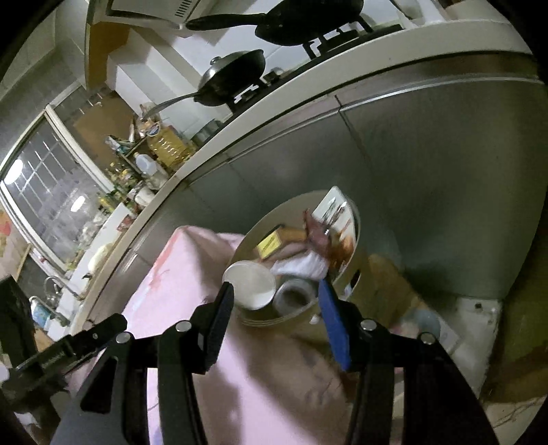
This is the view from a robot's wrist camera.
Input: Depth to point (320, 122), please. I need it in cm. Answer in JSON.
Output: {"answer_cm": 30.8}
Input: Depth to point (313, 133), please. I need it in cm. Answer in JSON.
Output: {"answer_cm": 33.4}
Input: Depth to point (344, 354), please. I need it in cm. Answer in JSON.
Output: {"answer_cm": 6.2}
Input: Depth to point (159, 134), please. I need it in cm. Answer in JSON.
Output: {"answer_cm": 87.0}
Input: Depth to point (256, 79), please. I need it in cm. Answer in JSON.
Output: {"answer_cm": 56.5}
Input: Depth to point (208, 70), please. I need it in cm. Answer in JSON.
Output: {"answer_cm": 52.6}
